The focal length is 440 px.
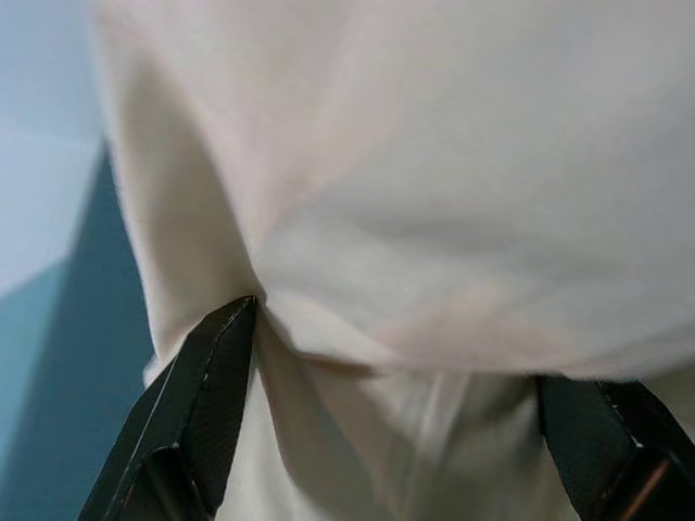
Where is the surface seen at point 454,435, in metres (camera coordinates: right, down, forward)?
(0.023, 0.038, 0.094)

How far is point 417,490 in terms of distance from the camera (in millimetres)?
94

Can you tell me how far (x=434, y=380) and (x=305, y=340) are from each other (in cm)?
2.9

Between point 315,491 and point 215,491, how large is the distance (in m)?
0.02

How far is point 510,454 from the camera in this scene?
0.09m

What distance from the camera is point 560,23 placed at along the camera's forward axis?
8.9cm

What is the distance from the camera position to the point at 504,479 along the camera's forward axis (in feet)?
0.30

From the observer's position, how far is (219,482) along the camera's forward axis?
0.09 m

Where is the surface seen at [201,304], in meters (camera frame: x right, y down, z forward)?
(-0.032, 0.011, 0.095)

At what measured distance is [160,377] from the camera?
0.252 feet

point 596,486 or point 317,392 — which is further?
point 317,392

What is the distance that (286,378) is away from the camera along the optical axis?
0.10 meters

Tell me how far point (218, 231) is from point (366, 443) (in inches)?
2.25

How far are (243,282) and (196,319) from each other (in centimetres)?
1.3

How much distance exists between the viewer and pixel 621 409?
73 millimetres

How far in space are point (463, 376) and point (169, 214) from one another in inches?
2.76

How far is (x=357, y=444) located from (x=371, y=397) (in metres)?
0.01

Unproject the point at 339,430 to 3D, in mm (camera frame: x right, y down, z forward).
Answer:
(-2, 40, 101)

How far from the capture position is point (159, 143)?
0.09m
